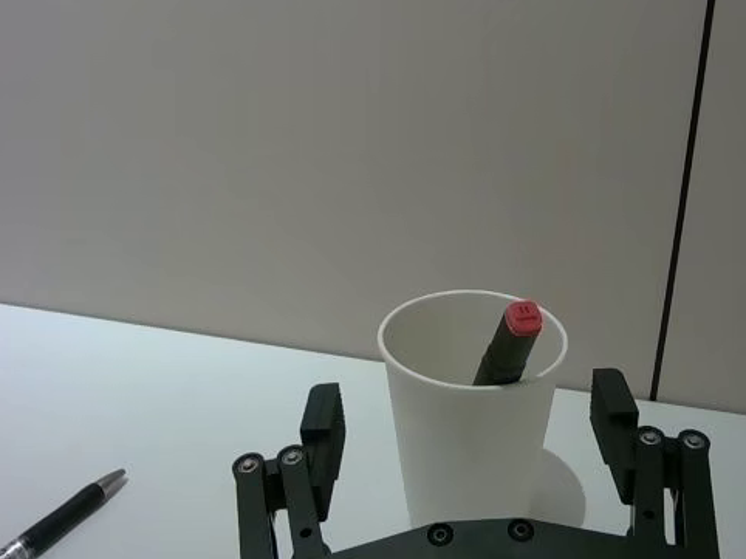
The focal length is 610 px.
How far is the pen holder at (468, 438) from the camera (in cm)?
27.2
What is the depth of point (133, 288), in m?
0.504
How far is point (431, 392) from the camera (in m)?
0.250
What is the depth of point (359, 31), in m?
0.382
